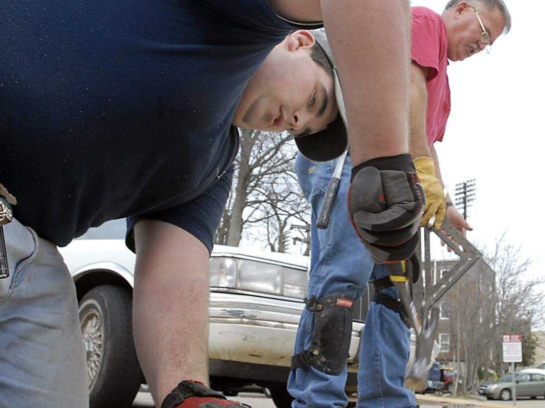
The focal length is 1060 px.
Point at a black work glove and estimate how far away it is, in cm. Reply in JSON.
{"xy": [387, 207], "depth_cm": 165.4}
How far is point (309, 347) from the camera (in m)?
2.79
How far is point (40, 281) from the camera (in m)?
1.94
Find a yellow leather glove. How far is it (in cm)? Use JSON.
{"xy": [430, 192], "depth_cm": 234.6}
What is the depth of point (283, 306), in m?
3.68
